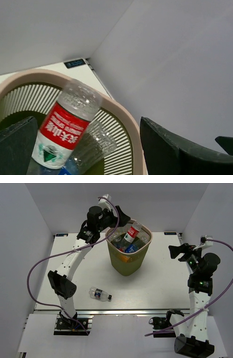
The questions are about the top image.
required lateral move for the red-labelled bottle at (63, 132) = Left.
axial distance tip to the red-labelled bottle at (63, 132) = 3.5 cm.
